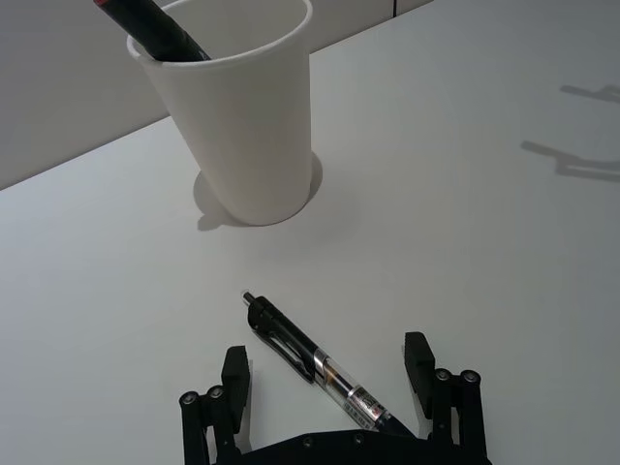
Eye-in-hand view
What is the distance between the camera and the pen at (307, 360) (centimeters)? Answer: 17.7 cm.
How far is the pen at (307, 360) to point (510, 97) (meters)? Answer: 0.278 m.
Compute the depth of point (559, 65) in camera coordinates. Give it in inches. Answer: 13.6 in.
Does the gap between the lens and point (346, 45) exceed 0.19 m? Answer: Yes.
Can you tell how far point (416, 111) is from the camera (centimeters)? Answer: 31.2 cm.
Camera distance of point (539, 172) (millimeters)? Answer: 257 mm.
